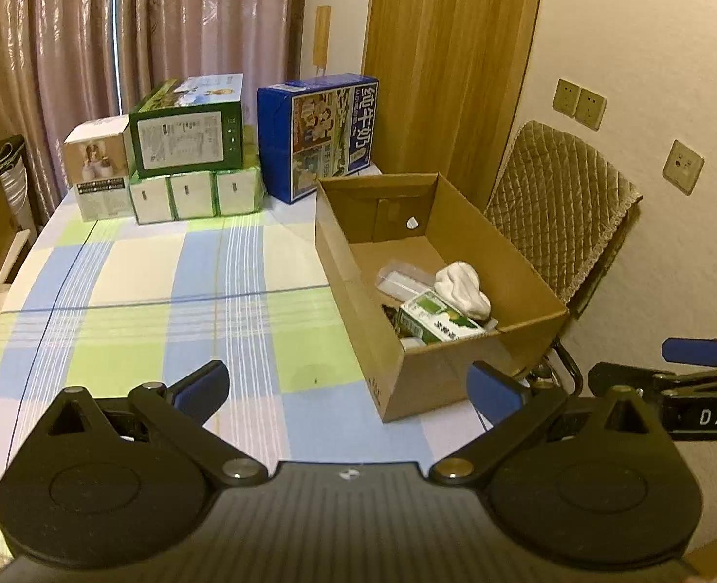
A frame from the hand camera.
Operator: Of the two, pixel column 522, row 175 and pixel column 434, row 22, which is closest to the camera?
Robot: pixel column 434, row 22
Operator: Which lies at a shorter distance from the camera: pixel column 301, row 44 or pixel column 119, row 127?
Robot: pixel column 119, row 127
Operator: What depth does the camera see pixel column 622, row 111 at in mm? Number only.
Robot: 598
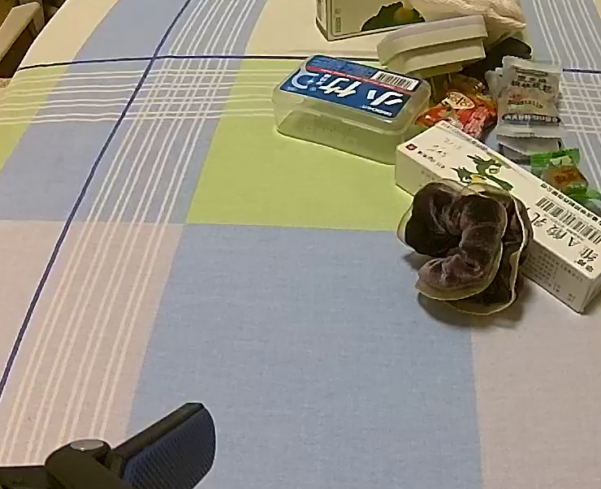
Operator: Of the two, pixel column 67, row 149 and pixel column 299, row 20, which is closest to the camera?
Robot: pixel column 67, row 149
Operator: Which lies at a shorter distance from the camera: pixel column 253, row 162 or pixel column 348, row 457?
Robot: pixel column 348, row 457
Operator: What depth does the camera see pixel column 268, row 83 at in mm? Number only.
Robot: 413
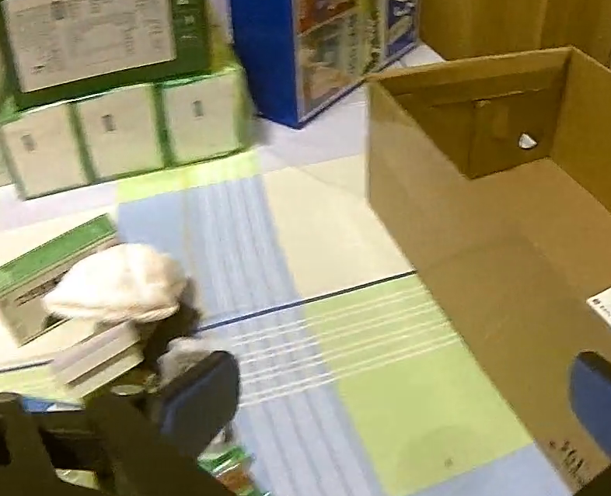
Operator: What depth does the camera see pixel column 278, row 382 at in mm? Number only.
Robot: 394
